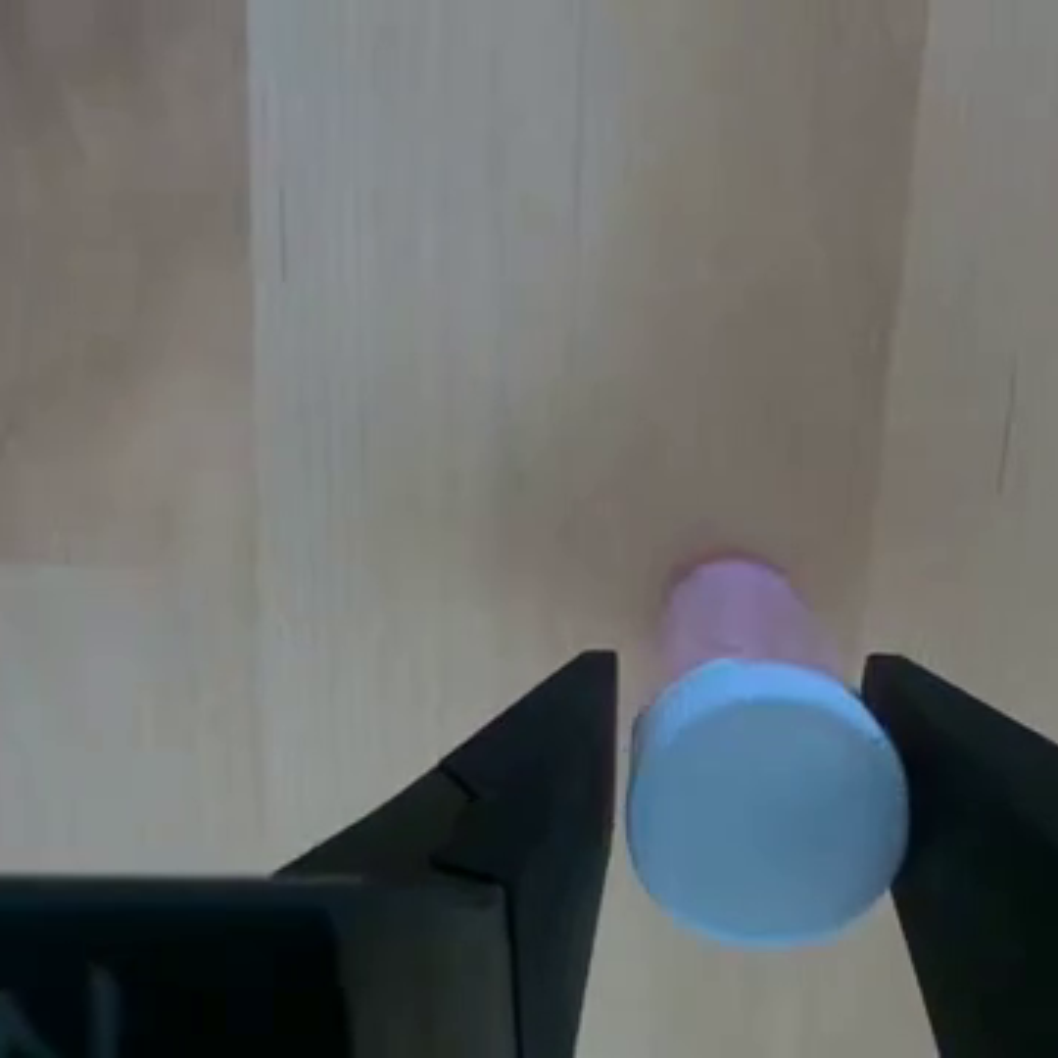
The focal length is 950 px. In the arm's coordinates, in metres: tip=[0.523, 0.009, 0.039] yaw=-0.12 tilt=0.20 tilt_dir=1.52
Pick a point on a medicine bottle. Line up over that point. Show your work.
Medicine bottle: pixel (768, 800)
Going straight down, the gripper lands at: (745, 703)
Offset right in the picture: about 0.000 m
Offset up in the picture: about 0.001 m
Picture right, in the arm's axes = (cos(yaw), sin(yaw)) = (cos(-0.12), sin(-0.12)) = (0.993, -0.120)
Picture up, in the arm's axes = (-sin(yaw), cos(yaw)) = (0.120, 0.993)
Move = offset right * picture right + offset up * picture up = 0.000 * (0.993, -0.120) + 0.001 * (0.120, 0.993) = (0.000, 0.001) m
Target = tip + move = (0.523, 0.009) + (0.000, 0.001) = (0.523, 0.010) m
Length of the move = sqrt(0.000^2 + 0.001^2) = 0.001 m
Lined up before moving (within 0.02 m)? 0.001 < 0.02, so yes
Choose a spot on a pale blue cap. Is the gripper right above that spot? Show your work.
Pale blue cap: pixel (656, 824)
Going straight down, the gripper lands at: (745, 703)
Offset right in the picture: about -0.010 m
Offset up in the picture: about -0.001 m
Picture right, in the arm's axes = (cos(yaw), sin(yaw)) = (cos(-0.12), sin(-0.12)) = (0.993, -0.120)
Picture up, in the arm's axes = (-sin(yaw), cos(yaw)) = (0.120, 0.993)
Move = offset right * picture right + offset up * picture up = -0.010 * (0.993, -0.120) + (-0.001) * (0.120, 0.993) = (-0.010, 0.000) m
Target = tip + move = (0.523, 0.009) + (-0.010, 0.000) = (0.513, 0.009) m
Length of the move = sqrt((-0.010)^2 + 0.000^2) = 0.010 m
Lined up (within 0.02 m)? 0.010 < 0.02, so yes
